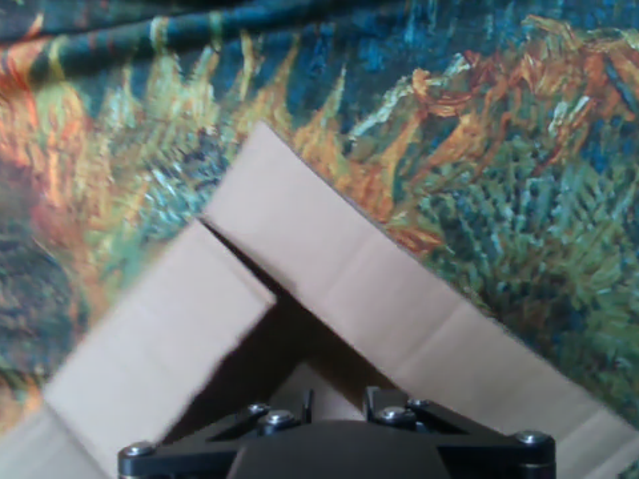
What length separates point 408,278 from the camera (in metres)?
0.239

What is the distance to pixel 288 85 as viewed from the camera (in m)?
0.426

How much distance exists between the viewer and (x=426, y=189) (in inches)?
16.00

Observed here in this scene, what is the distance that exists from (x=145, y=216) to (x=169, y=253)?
0.164 meters

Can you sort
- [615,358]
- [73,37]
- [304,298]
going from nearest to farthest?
[304,298], [615,358], [73,37]

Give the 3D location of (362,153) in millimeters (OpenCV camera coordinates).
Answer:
(30, -59, 414)

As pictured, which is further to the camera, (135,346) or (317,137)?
(317,137)

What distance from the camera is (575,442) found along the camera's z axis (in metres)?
0.226

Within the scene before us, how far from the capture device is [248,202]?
26.6cm

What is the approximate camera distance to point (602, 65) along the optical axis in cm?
40.1

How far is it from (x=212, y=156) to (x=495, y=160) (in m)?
0.197

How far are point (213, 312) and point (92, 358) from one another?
59 mm

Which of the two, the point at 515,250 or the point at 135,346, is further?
the point at 515,250

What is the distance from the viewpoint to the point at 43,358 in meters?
0.415

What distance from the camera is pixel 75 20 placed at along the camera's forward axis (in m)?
0.448

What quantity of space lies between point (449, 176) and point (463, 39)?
97 mm

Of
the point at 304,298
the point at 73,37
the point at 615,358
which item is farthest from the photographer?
the point at 73,37

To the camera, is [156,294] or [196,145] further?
[196,145]

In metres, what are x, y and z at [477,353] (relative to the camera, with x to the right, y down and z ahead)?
(0.061, 0.044, 0.232)

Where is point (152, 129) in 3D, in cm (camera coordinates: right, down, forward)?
(-11.8, -7.8, 43.2)

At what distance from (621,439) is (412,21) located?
30.4 centimetres

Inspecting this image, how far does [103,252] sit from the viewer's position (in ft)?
1.403

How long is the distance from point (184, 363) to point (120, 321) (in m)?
0.036
